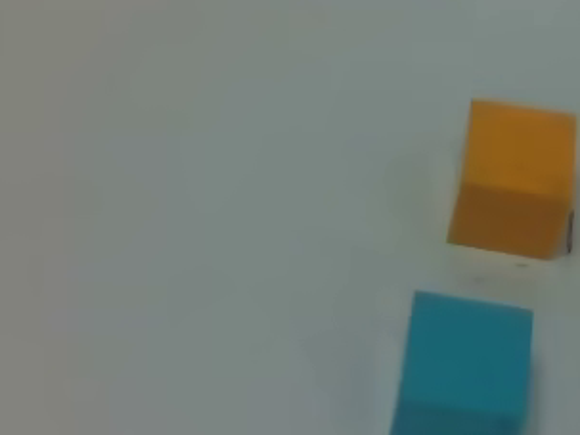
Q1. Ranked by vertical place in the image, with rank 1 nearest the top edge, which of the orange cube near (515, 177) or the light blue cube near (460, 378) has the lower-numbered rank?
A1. The orange cube.

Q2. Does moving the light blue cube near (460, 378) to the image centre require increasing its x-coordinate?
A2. No.

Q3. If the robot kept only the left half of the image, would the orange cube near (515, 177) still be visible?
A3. No.

